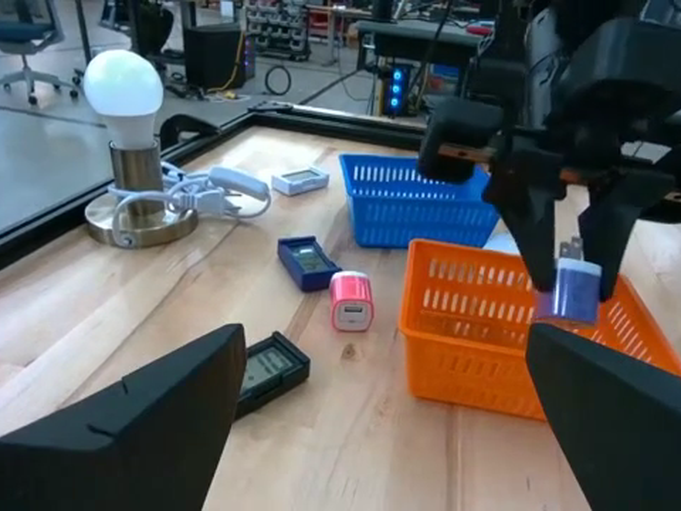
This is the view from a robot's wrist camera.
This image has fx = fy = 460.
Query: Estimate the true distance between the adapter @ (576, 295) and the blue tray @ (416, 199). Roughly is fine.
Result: Around 19 cm.
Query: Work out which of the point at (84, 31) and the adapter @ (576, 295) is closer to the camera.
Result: The adapter @ (576, 295), I think.
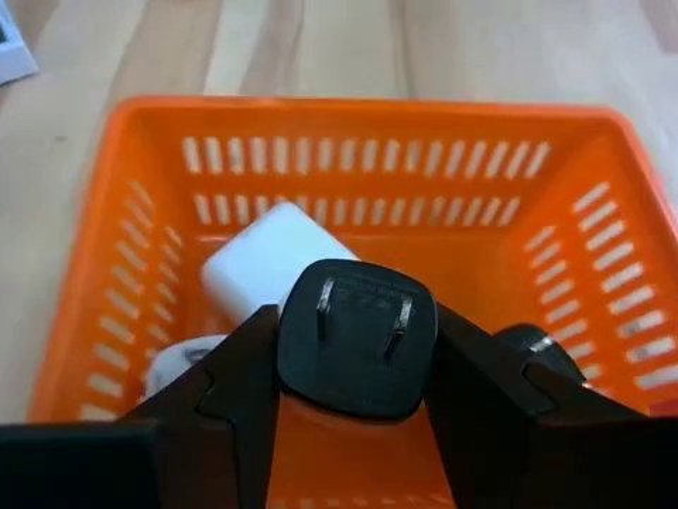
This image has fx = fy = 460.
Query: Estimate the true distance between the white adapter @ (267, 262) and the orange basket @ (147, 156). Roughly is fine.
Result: Around 5 cm.
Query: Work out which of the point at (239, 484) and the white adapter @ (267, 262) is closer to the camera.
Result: The point at (239, 484), I think.
